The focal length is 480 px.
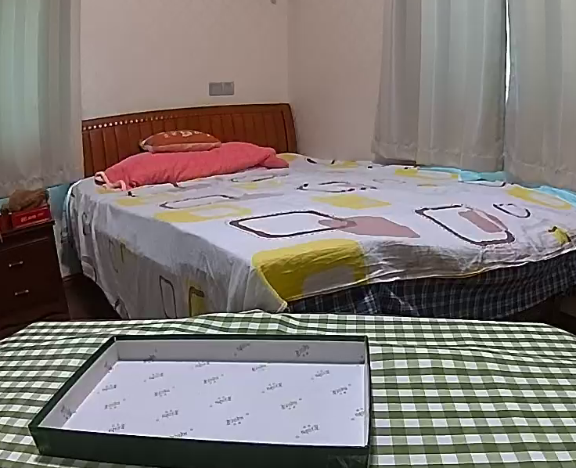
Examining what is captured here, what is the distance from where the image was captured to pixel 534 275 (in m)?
1.205

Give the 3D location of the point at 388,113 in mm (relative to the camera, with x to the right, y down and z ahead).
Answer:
(485, -626, 2352)

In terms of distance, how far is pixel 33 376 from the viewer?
0.564m

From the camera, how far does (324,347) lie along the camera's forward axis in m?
0.550

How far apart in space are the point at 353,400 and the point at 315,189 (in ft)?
3.980

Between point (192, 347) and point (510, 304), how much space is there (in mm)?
941

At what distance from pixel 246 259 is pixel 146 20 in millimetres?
2430

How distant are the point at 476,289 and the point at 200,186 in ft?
4.032

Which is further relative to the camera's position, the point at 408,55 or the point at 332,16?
the point at 332,16

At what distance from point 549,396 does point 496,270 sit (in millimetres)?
676

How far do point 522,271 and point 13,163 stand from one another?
239.7cm

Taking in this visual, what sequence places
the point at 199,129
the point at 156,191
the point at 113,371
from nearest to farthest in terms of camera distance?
1. the point at 113,371
2. the point at 156,191
3. the point at 199,129

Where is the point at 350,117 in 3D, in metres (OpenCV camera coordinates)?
(0.345, -0.693, 2.752)

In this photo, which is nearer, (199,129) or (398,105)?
(398,105)

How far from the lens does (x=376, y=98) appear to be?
8.336ft

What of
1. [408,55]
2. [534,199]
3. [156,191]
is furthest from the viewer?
[408,55]

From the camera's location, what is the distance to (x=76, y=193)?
90.31 inches

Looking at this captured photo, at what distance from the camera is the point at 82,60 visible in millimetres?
2460

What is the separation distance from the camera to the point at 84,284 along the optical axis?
8.218 feet

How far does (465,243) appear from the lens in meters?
1.072

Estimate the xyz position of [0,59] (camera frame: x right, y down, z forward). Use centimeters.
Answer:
(-150.4, -104.4, 211.4)

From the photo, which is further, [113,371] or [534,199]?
[534,199]

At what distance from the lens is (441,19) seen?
197.6 cm
